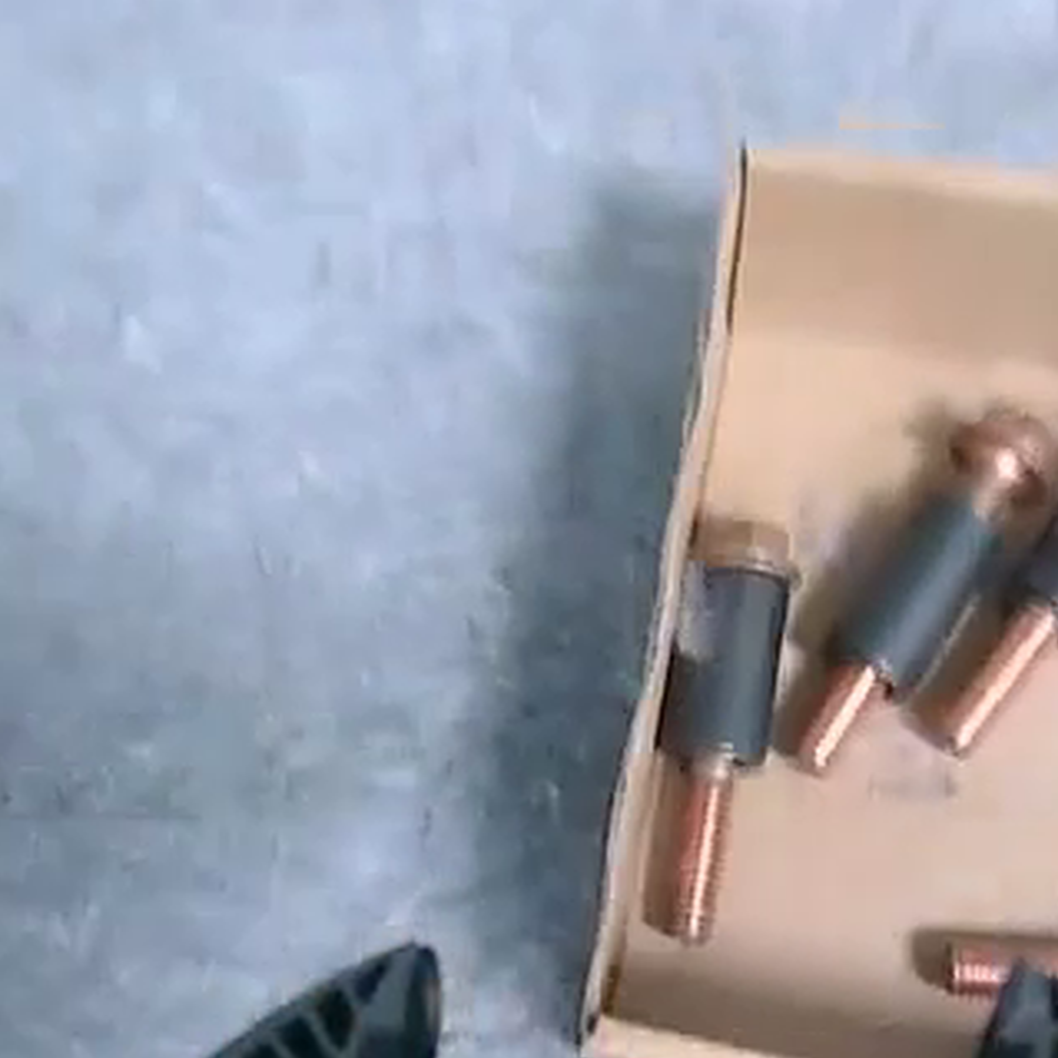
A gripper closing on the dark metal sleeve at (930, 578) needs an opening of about 17 mm.
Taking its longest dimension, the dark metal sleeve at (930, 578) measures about 35 mm.
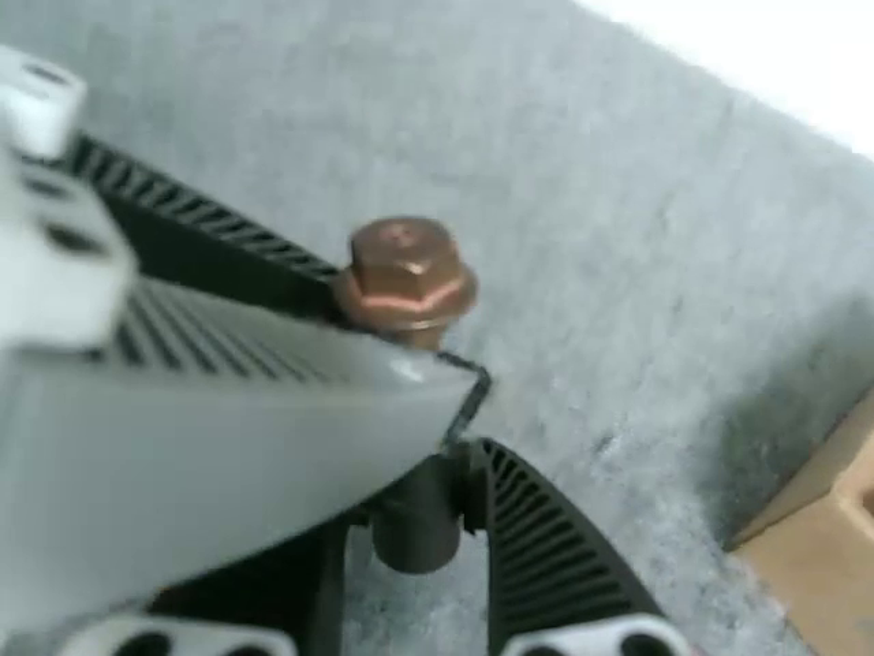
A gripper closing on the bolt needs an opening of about 20 mm.
